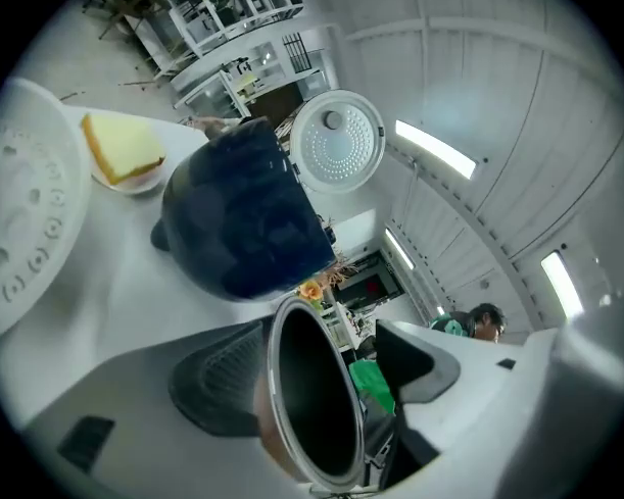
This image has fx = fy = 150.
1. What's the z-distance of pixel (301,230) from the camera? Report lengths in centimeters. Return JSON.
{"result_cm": 14.9}
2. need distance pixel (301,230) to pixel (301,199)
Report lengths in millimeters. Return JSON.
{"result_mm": 29}
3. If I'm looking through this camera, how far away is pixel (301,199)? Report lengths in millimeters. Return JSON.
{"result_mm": 137}
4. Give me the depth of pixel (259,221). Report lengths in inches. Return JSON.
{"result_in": 5.4}
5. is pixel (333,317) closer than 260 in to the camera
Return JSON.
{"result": true}
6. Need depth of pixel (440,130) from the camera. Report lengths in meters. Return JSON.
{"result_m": 1.253}
